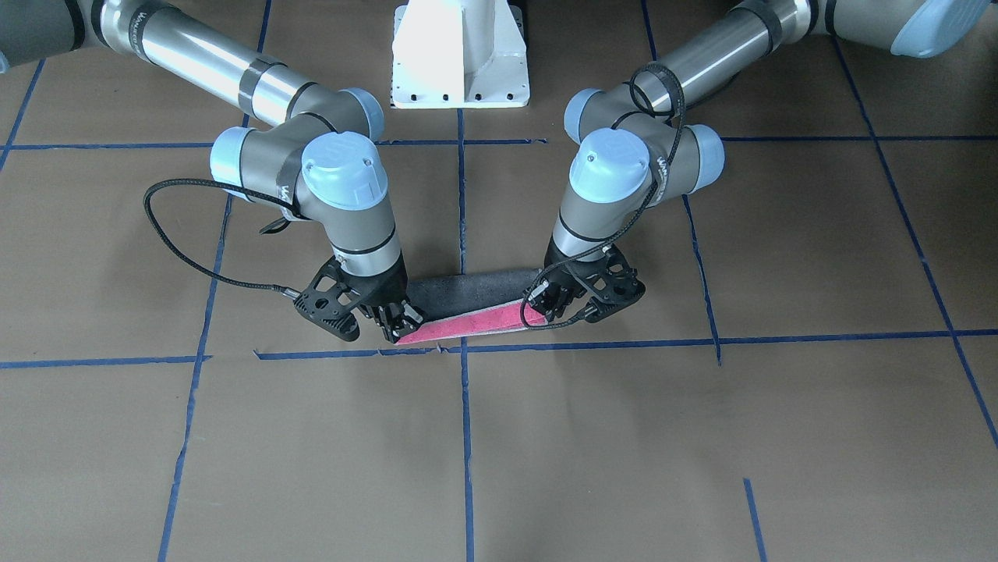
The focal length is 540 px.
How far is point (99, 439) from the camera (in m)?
0.757
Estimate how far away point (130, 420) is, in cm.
77.5
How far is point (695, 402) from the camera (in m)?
0.816
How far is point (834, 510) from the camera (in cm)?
76.1
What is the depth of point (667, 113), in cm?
71.9
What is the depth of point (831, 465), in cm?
78.4
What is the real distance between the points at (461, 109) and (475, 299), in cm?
39.4
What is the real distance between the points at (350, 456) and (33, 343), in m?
0.516
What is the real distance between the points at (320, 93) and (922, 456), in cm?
98.4
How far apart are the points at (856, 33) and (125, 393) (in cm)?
113.6
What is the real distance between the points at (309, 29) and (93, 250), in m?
0.580
